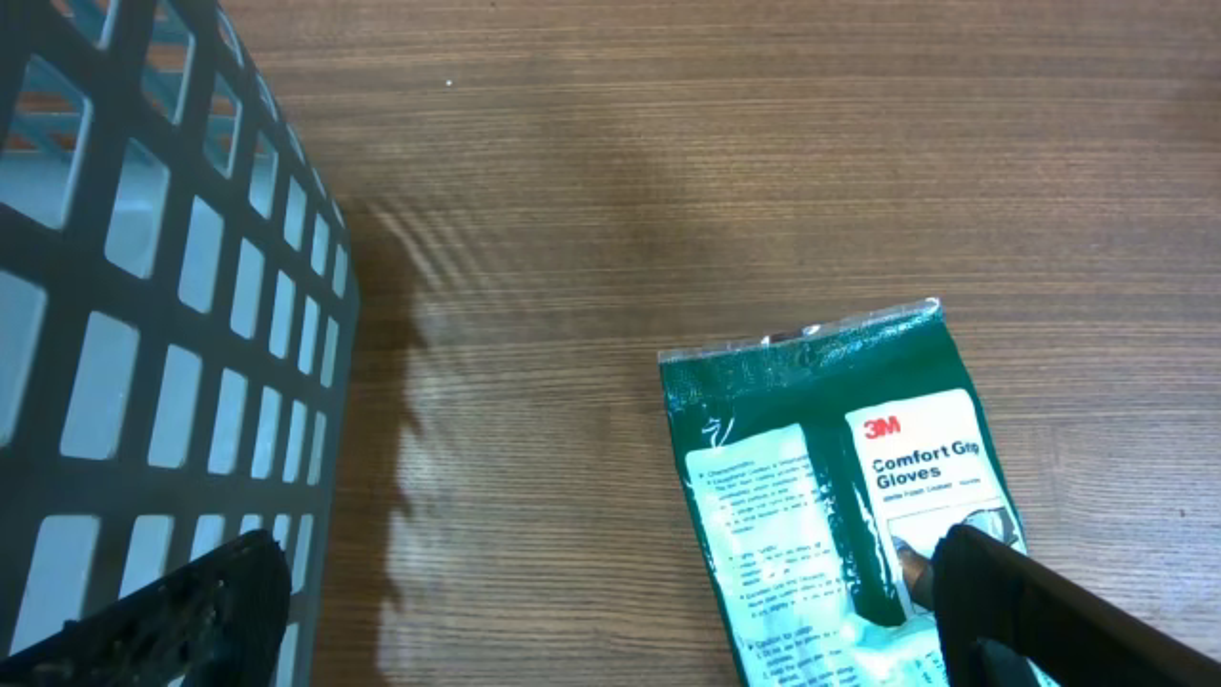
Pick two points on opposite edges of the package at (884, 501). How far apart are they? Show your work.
Physical size ≈ 12.9 cm
Edges: (699, 539), (1002, 478)
Size in pixels = √((1002 − 699)² + (539 − 478)²) = 309 px
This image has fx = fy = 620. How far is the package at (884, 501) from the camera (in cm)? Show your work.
Distance = focal length × physical size / size in pixels = 620 × 12.9 / 309 = 25.9 cm
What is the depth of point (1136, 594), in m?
0.26
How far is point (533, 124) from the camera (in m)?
0.32
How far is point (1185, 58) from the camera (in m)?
0.33
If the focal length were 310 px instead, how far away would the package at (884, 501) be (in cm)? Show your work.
Distance = focal length × physical size / size in pixels = 310 × 12.9 / 309 = 12.9 cm
